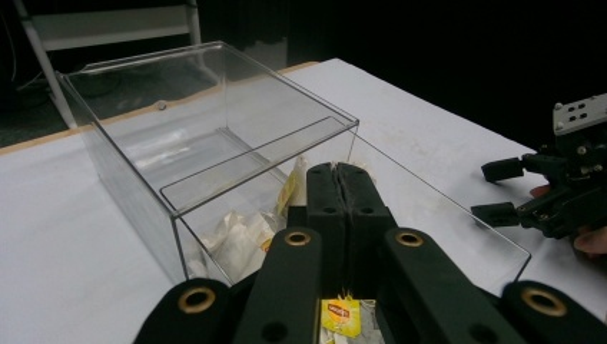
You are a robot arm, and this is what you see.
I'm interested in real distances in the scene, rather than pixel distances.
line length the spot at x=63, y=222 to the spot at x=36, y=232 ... 1.9 cm
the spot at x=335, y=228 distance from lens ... 8.0 cm
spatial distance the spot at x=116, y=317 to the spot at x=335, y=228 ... 21.5 cm
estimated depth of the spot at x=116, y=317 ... 21.8 cm
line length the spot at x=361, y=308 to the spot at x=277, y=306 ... 15.7 cm
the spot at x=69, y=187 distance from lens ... 29.9 cm
